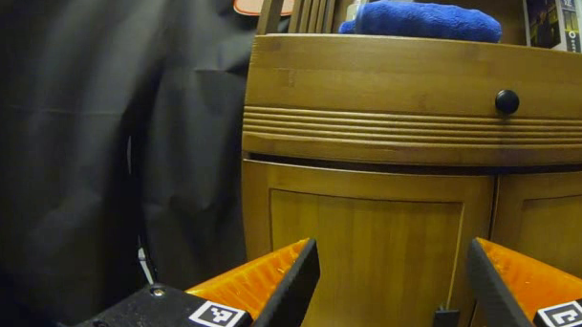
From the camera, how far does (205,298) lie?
0.11m

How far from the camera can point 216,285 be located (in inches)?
4.67

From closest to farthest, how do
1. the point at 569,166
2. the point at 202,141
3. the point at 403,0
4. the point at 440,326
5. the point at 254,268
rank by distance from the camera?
1. the point at 254,268
2. the point at 569,166
3. the point at 440,326
4. the point at 403,0
5. the point at 202,141

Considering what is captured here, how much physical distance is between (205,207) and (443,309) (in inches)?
21.63

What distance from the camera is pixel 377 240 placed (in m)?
0.31

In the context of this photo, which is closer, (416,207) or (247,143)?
(416,207)

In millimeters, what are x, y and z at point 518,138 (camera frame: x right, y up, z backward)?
(215, 19, -233)

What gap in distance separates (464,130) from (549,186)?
0.12 metres

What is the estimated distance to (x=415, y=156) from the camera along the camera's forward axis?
0.27m

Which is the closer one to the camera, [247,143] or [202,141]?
[247,143]

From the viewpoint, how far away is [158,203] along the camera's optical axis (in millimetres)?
672

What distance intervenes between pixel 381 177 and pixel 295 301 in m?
0.19

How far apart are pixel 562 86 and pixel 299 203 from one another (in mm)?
312

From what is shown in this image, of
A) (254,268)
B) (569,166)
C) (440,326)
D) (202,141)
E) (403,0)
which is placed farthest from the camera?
(202,141)

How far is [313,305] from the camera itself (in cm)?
35.6

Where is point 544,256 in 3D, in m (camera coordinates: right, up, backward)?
(0.270, -0.146, -0.252)

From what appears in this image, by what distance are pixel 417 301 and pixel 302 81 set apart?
313 mm

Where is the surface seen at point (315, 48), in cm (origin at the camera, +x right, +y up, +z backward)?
(2.1, 13.2, -29.2)

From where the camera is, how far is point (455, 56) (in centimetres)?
24.4

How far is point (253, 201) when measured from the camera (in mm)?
342

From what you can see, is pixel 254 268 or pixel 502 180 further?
pixel 502 180

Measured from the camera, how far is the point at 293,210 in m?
0.33

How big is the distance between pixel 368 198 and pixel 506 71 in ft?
0.67
